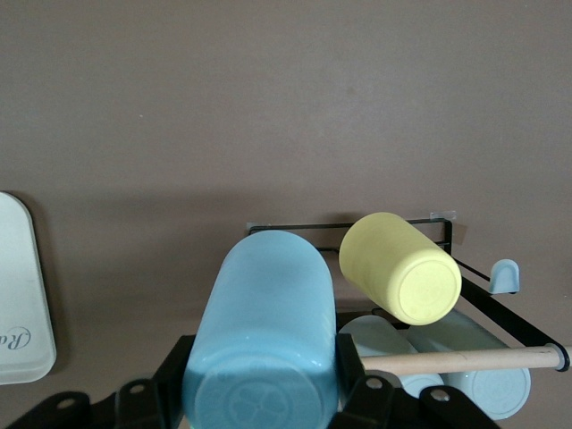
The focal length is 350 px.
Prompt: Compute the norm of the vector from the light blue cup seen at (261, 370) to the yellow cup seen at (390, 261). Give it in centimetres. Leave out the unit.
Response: 15.2

